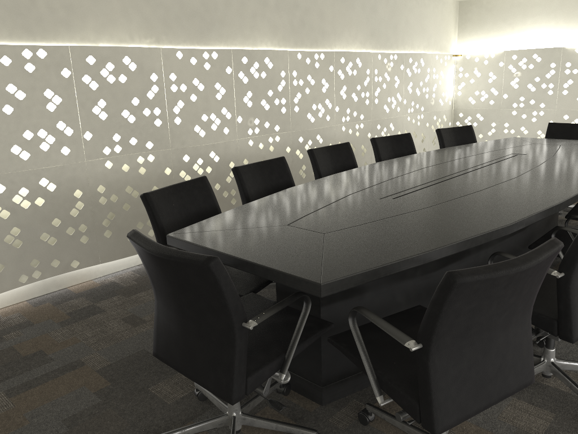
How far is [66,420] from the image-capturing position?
1.85 m

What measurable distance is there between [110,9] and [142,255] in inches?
83.1

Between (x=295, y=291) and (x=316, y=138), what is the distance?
2.78 metres

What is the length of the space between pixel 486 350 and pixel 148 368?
1456 mm

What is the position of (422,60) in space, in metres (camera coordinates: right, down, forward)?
(1.52, -1.78, 5.69)

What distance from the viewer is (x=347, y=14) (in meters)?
4.60

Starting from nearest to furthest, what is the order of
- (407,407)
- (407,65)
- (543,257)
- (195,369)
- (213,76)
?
(543,257) < (407,407) < (195,369) < (213,76) < (407,65)

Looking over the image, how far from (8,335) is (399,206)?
79.1 inches

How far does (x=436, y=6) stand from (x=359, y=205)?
178 inches

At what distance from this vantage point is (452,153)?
341 centimetres

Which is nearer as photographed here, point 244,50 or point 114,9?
point 114,9

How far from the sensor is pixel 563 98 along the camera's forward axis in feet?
17.8

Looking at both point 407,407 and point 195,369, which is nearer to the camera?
point 407,407

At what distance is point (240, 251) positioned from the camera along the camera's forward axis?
63.1 inches

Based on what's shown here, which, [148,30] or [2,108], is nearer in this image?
[2,108]

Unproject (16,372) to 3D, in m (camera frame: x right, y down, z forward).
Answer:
(-1.18, 0.67, 2.18)

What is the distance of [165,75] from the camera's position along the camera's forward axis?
10.8 feet

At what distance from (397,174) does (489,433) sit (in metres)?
1.44

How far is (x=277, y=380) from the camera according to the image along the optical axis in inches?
59.1

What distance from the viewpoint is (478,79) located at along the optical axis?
600 centimetres

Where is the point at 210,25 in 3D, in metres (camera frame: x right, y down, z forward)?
(-0.55, -1.36, 3.54)

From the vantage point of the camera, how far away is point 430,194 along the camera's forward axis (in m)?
2.27

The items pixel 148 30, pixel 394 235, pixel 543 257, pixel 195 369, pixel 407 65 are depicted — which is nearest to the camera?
pixel 543 257
